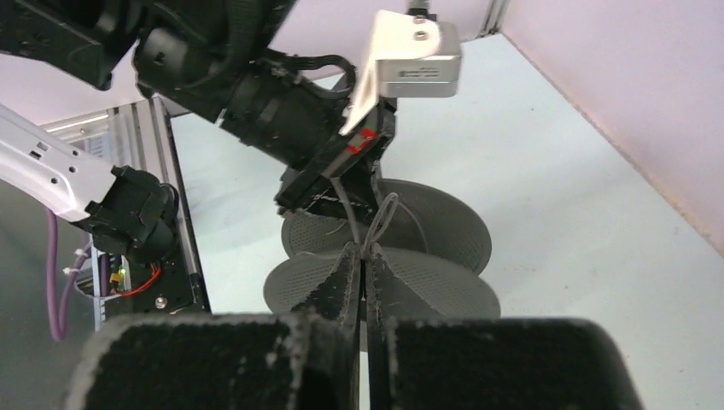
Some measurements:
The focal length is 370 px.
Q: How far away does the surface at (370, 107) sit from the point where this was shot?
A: 19.3 centimeters
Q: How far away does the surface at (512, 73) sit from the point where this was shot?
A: 73.8 centimeters
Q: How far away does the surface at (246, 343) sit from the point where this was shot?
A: 3.3 centimeters
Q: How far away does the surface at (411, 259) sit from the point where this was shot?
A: 25.1 centimeters
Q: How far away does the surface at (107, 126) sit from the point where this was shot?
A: 62.8 centimeters
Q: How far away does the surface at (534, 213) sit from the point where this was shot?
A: 56.7 centimeters
